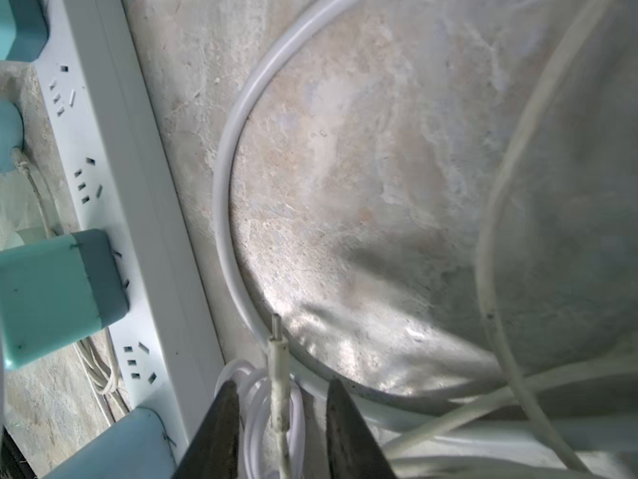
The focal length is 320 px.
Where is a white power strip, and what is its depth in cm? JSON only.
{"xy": [87, 65], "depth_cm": 14.3}
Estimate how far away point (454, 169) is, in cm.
9.7
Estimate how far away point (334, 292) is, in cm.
12.5
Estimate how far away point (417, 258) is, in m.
0.106
